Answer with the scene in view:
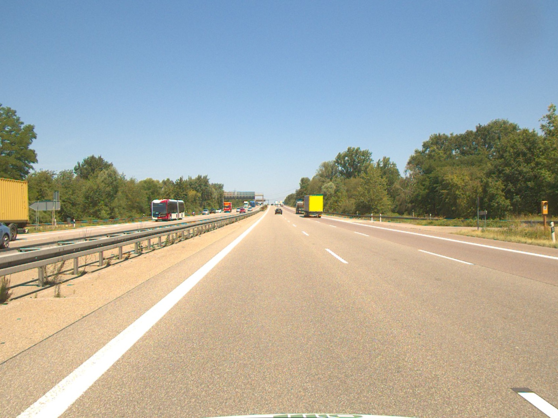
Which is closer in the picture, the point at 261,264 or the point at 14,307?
the point at 14,307

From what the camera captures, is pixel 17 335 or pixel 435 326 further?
pixel 435 326

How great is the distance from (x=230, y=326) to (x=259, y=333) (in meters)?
0.56

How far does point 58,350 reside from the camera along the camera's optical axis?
6.12m

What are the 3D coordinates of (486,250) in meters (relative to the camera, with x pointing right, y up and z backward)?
(8.15, -1.58, -21.97)

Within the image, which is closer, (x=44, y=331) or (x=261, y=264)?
(x=44, y=331)

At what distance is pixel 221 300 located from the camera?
955cm

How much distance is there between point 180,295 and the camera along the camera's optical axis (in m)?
10.1

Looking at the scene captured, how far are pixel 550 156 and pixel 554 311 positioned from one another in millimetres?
70153

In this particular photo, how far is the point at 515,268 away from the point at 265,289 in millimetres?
7976

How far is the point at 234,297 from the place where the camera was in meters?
9.94

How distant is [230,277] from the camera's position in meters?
12.7

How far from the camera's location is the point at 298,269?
1469 cm

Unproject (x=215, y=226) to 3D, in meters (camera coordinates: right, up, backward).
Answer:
(-4.93, -1.30, -43.38)

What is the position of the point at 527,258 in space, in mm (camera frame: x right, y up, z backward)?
(8302, -1582, -18688)

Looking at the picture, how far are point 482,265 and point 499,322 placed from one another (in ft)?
28.8

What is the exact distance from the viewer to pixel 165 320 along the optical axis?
7.79 meters

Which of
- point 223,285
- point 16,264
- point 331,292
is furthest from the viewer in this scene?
point 223,285

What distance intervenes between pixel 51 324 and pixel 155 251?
13.0 metres

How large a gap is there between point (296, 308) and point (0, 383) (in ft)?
15.8

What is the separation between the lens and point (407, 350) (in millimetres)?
6182

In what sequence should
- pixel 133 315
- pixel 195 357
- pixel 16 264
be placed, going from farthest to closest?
pixel 16 264 > pixel 133 315 > pixel 195 357

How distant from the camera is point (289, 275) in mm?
13212
